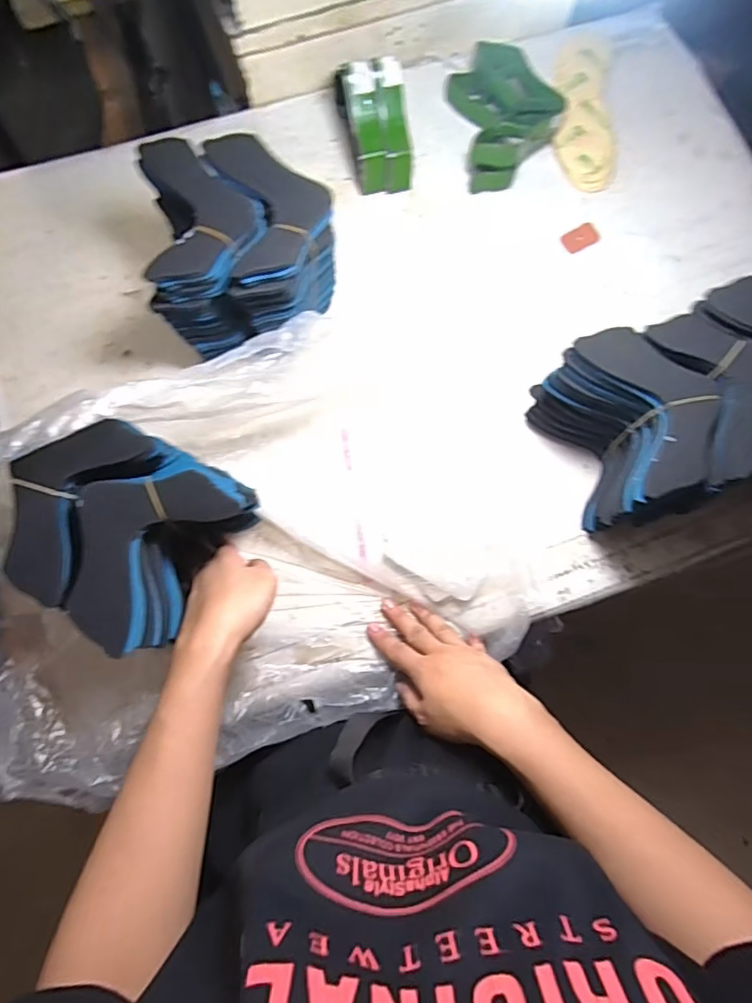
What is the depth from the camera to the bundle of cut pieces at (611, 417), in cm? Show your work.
Edges: (583, 338), (670, 504)
Actual span parallel to the image plane ≈ 18.4 cm
Span in pixels = √((670 − 583)² + (504 − 338)²) = 187 px
Focal length ≈ 530 px
Depth = focal length × actual span / span in pixels = 530 × 18.4 / 187 = 52.1 cm
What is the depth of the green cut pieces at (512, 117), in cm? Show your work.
Edges: (499, 42), (499, 191)
Actual span parallel to the image plane ≈ 19.0 cm
Span in pixels = 191 − 42 = 149 px
Depth = focal length × actual span / span in pixels = 530 × 19.0 / 149 = 67.6 cm
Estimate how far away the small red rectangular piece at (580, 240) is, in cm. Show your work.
Edges: (563, 247), (597, 230)
Actual span parallel to the image plane ≈ 4.8 cm
Span in pixels = √((597 − 563)² + (247 − 230)²) = 38 px
Depth = focal length × actual span / span in pixels = 530 × 4.8 / 38 = 66.9 cm
